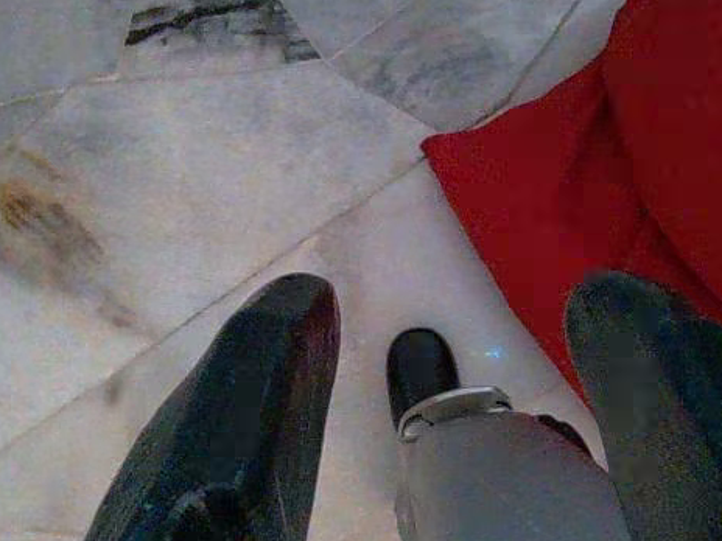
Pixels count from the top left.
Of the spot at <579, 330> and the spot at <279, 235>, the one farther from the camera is the spot at <279, 235>.
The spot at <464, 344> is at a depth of sixty-three centimetres.
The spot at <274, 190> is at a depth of sixty-five centimetres.
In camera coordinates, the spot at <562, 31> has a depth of sixty-four centimetres.
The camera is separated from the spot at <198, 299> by sixty-five centimetres.
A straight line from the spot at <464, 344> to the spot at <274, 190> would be twenty-five centimetres long.
